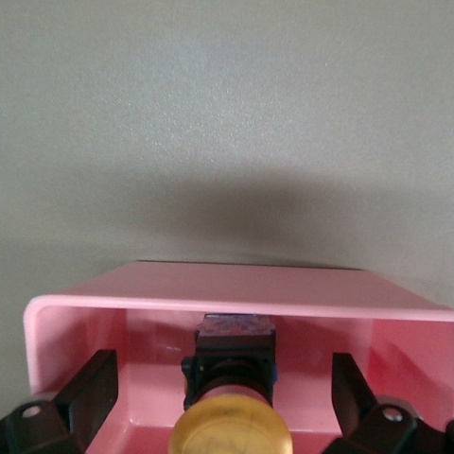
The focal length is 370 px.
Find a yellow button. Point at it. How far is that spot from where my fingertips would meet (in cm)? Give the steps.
Where the fingertips would meet: at (228, 361), depth ≈ 16.4 cm
Yellow button: at (229, 423), depth ≈ 10.7 cm
Forward = object depth - fingertip depth = 10.7 - 16.4 = -5.7 cm
Right of the fingertips ≈ 0.4 cm
Down from the fingertips ≈ -0.3 cm
Distance = sqrt(forward^2 + right^2 + down^2) = sqrt((-5.7)^2 + 0.4^2 + (-0.3)^2) = 5.7 cm
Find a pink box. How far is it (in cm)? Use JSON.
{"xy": [412, 345], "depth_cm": 15.6}
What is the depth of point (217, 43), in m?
0.169
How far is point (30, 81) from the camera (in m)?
0.171
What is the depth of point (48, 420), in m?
0.102
